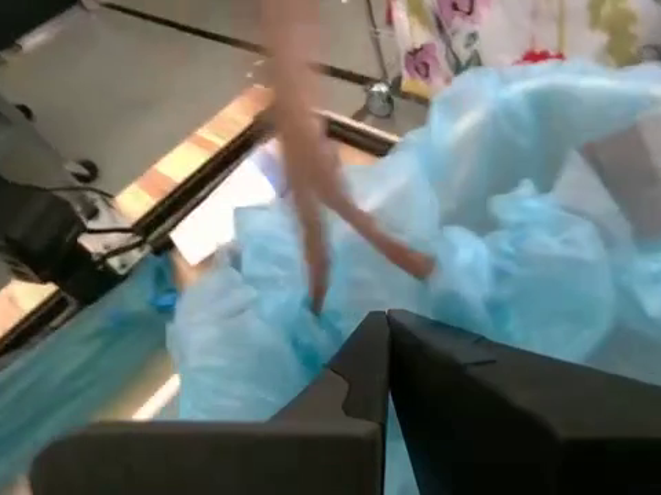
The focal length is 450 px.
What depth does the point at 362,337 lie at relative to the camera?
0.088 meters

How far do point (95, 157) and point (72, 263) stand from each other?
213.4 cm

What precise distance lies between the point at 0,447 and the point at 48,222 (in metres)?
0.226

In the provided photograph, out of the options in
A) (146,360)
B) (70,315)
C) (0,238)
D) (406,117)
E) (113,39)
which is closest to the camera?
(0,238)

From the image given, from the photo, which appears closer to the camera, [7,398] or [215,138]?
[7,398]

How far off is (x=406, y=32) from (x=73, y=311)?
1355 mm

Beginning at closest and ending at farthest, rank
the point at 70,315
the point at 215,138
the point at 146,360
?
the point at 146,360
the point at 70,315
the point at 215,138

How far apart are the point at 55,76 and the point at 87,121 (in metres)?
0.941

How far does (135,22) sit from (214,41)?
3.513ft

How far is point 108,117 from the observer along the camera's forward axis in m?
2.602

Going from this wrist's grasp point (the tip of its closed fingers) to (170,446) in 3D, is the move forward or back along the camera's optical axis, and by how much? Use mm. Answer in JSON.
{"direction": "back", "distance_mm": 72}

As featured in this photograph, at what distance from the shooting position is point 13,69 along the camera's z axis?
3579 millimetres

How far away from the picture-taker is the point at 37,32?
3644mm

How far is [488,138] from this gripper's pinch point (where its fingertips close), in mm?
82

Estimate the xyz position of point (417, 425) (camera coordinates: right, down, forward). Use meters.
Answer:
(0.014, 0.028, 0.068)

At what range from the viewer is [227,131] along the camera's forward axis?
2.360ft

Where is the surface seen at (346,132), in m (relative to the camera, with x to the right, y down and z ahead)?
(0.023, -0.163, 0.634)

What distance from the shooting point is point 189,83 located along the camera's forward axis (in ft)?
8.459

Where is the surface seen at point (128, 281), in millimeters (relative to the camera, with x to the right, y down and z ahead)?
(-213, 36, 478)

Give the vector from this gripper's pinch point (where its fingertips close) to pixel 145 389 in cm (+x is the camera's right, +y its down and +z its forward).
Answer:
(-21.2, 13.4, 37.3)

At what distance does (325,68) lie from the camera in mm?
2356

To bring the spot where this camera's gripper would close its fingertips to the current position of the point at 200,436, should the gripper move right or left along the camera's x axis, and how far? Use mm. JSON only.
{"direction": "left", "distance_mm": 25}

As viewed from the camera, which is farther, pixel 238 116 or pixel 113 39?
pixel 113 39

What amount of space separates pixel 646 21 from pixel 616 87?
111.5 centimetres

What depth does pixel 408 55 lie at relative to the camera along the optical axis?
5.121ft

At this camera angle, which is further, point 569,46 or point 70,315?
point 569,46

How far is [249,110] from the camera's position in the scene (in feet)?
2.416
